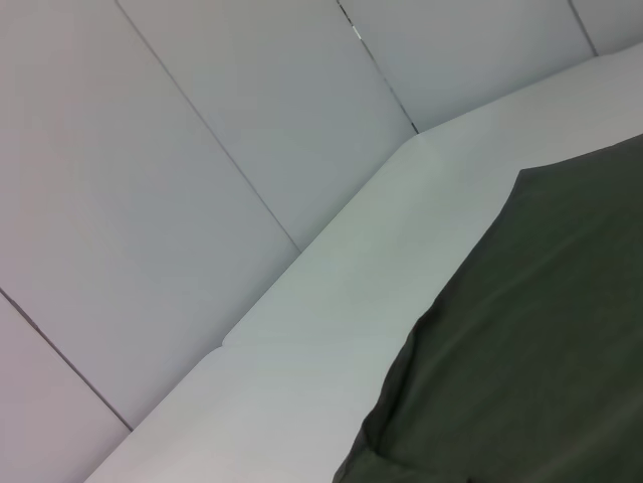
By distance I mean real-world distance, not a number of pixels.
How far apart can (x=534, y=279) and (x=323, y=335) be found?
0.842ft

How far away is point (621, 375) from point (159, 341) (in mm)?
654

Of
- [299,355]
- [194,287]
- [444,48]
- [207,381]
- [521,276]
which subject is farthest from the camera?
[444,48]

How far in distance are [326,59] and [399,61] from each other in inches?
5.40

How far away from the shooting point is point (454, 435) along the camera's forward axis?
407 mm

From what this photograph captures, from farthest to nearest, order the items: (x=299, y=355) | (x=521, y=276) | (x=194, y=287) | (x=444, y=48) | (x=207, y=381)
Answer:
(x=444, y=48) > (x=194, y=287) > (x=207, y=381) > (x=299, y=355) > (x=521, y=276)

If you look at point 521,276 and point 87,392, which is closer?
point 521,276

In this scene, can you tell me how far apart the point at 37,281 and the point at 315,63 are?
598mm

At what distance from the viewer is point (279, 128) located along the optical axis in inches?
40.98

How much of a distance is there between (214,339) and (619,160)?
59.8 centimetres

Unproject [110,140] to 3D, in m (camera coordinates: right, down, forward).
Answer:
(-0.304, -0.146, 0.860)

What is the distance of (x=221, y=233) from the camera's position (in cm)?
95.2

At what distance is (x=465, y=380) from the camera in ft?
1.472

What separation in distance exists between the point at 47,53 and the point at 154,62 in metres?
0.149

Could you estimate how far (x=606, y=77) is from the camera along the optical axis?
0.809 meters

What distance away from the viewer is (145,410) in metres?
0.838

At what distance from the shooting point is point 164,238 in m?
0.893

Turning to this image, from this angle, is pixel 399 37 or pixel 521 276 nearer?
pixel 521 276

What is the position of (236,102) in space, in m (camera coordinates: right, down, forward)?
(-0.147, -0.231, 0.993)

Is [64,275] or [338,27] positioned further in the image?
[338,27]

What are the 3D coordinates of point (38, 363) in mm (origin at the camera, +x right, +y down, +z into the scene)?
(-361, 149, 771)

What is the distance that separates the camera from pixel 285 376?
0.651 metres

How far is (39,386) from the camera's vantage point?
2.514 ft
